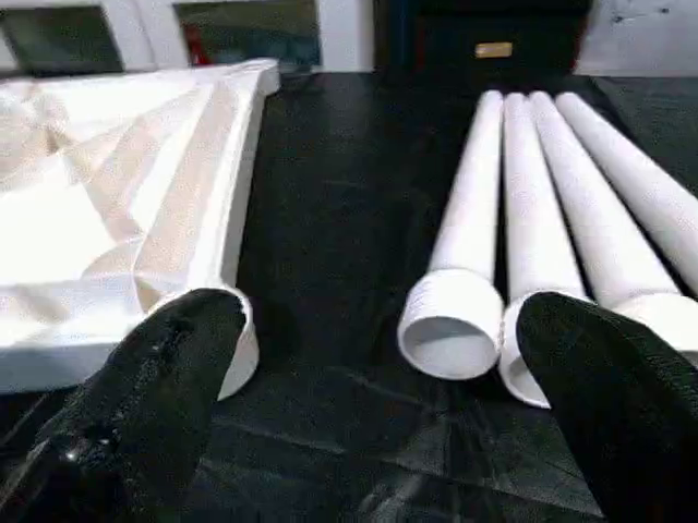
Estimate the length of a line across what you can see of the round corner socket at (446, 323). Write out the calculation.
True span ≈ 5.0 cm
Opposite edges: (402, 319), (498, 328)
Span in the image = sqrt((498 - 402)^2 + (328 - 319)^2) = 96 px
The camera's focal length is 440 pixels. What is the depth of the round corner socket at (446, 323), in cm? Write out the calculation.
Distance = focal length * true span / span in the image = 440 * 5.0 / 96 = 22.9 cm
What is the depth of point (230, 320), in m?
0.093
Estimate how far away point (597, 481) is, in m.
0.076
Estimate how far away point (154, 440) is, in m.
0.064
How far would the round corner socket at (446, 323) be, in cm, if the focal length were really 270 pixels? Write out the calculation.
Distance = focal length * true span / span in the image = 270 * 5.0 / 96 = 14.1 cm
